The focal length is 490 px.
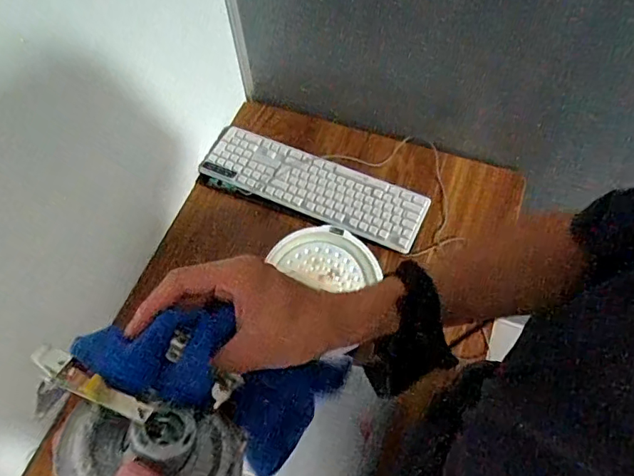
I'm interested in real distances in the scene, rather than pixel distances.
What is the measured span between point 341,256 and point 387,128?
34.4 cm

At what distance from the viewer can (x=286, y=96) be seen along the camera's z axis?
1.038m

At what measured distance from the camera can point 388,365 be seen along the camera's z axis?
0.393m

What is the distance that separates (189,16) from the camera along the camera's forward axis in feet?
3.119

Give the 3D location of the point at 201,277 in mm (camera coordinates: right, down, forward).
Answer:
(-79, 27, 338)

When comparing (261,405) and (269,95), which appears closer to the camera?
(261,405)

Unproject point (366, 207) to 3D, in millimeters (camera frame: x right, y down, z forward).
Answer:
(89, -55, 890)

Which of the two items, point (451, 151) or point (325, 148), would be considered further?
point (325, 148)

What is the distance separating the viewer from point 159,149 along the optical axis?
101.1cm

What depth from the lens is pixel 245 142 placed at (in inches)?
39.07

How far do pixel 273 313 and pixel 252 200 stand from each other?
23.60 inches

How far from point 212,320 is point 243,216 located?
62.3 cm

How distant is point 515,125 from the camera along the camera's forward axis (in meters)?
0.886

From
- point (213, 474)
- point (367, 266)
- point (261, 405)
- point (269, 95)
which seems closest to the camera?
point (213, 474)

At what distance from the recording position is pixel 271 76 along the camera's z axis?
100.7 centimetres

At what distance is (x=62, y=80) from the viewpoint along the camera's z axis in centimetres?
91.2

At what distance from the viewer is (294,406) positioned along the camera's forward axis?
368mm

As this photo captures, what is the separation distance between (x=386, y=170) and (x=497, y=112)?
22.1 cm

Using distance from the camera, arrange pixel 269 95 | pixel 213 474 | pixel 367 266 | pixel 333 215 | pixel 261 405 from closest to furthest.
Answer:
pixel 213 474 < pixel 261 405 < pixel 367 266 < pixel 333 215 < pixel 269 95

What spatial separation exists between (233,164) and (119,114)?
0.242 metres

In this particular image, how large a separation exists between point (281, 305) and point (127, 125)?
0.757 meters

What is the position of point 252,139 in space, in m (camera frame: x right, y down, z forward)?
(-0.130, -0.199, 0.996)
